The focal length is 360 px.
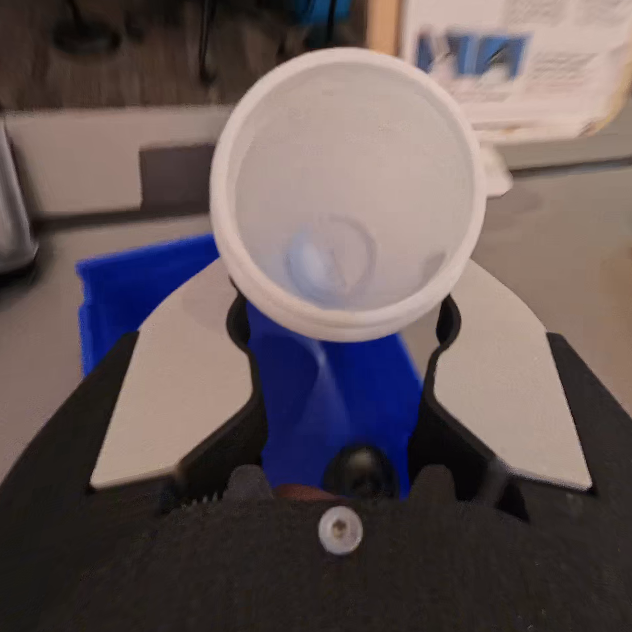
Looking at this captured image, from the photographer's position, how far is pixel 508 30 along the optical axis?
0.29 meters

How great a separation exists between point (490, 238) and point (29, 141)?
22.84 inches

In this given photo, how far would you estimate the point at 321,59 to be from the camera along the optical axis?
0.257 ft

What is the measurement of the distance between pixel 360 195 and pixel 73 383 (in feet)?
1.12

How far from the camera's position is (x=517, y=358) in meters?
0.08

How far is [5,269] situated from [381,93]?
1.248 feet

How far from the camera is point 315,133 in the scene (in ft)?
0.30

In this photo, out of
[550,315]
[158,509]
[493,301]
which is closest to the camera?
[158,509]

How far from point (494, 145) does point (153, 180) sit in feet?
1.65

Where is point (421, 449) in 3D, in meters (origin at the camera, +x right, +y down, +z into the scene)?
(0.024, 0.028, 0.079)

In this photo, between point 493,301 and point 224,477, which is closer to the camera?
point 224,477

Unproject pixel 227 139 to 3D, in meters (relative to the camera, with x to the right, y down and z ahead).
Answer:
(-0.019, -0.041, 0.080)

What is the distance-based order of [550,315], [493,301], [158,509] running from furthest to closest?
[550,315] → [493,301] → [158,509]

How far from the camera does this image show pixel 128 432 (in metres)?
0.07

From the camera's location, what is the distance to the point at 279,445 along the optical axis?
0.34 m

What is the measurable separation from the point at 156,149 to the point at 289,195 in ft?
1.43

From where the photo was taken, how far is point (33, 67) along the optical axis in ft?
4.44

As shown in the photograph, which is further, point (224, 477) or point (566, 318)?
point (566, 318)

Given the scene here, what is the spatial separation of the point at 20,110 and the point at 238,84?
0.76 metres

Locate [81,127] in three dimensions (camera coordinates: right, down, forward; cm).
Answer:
(-28.5, -23.7, 44.9)

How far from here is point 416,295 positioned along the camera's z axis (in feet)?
0.26

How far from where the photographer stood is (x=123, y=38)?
1.48 metres
